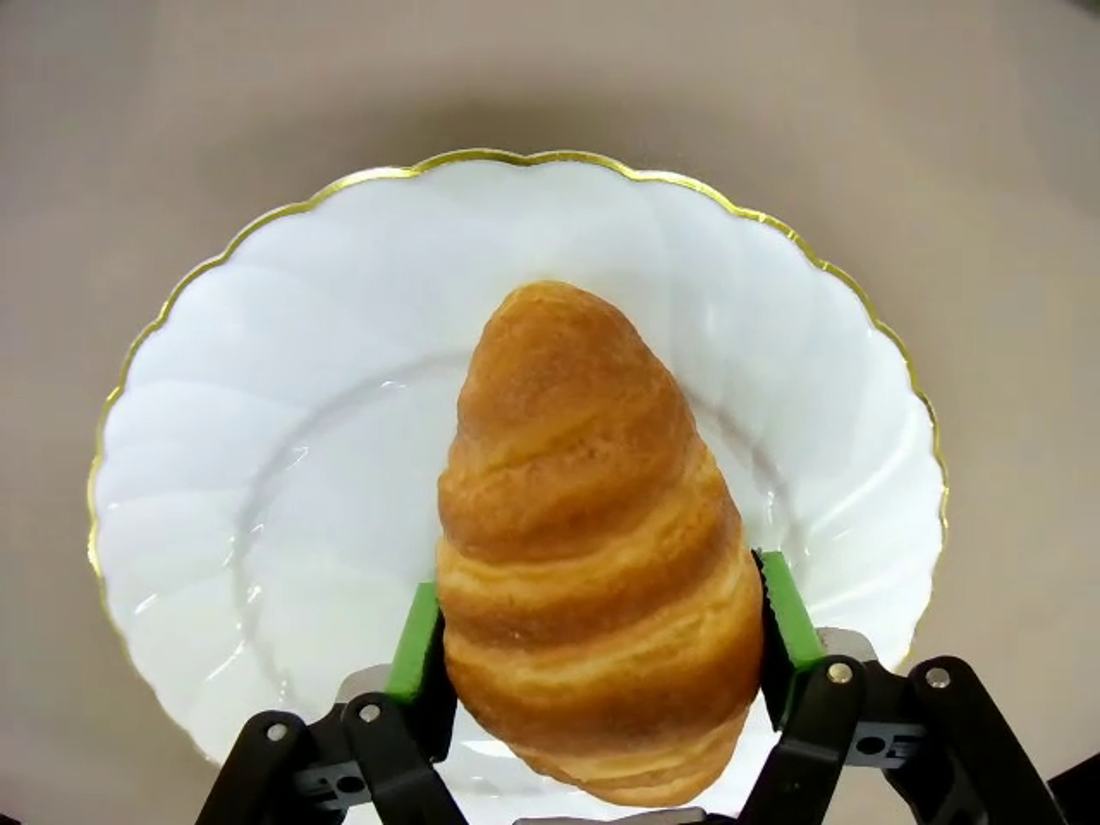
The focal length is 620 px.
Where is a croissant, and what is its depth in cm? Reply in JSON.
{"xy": [585, 518], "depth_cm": 10.0}
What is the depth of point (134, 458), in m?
0.119
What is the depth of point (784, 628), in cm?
10.9
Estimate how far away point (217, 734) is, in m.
0.156
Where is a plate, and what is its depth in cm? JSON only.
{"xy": [260, 396], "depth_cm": 11.8}
